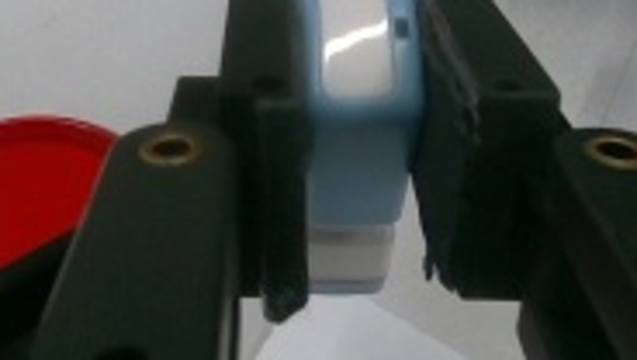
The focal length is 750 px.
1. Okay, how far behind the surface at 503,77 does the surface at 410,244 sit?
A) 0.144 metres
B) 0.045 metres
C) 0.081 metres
A) 0.144 metres
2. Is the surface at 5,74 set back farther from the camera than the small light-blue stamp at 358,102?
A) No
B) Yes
B) Yes
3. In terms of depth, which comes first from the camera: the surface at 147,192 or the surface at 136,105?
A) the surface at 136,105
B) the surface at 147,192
B) the surface at 147,192
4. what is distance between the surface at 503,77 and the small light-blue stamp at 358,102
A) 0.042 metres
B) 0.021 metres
B) 0.021 metres
